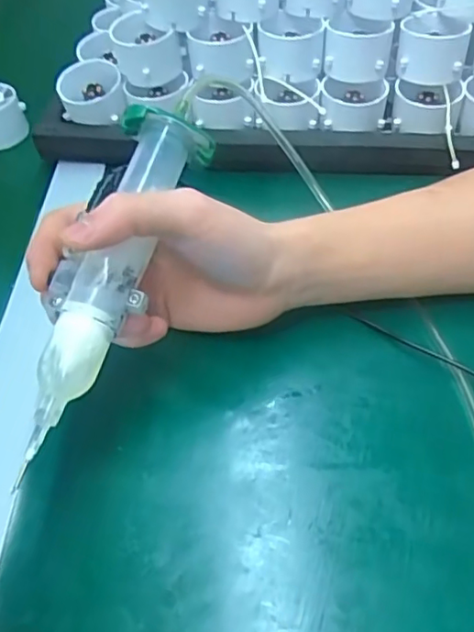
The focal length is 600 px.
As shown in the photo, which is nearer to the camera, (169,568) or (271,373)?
(169,568)

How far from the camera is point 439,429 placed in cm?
31.8

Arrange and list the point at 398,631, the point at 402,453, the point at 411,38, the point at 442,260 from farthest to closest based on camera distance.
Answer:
1. the point at 411,38
2. the point at 442,260
3. the point at 402,453
4. the point at 398,631

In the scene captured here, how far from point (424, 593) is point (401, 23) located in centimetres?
38.1

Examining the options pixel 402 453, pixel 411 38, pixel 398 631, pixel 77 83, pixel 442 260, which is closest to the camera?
pixel 398 631

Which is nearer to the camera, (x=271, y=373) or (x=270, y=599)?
(x=270, y=599)

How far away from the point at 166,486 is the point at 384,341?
0.483ft

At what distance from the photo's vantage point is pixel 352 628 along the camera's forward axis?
261mm

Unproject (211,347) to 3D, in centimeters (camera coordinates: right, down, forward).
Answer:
(-1.5, 1.8, 34.8)

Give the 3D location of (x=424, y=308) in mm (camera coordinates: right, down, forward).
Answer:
(113, -5, 358)

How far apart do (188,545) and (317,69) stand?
33.8 centimetres

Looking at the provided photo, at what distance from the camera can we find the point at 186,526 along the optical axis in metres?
0.29

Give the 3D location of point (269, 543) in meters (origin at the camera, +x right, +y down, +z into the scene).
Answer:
(0.015, 0.106, 0.286)

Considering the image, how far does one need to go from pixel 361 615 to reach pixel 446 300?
185 mm

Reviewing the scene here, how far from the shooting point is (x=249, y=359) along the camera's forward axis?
0.34m

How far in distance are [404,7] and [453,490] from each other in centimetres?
34.7

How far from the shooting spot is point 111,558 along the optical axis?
0.922ft

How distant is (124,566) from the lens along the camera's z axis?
0.28 meters

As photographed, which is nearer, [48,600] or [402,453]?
[48,600]

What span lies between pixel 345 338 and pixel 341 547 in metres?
0.12

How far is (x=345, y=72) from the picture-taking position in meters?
0.43

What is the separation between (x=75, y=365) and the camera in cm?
26.2

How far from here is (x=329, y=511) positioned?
0.951ft
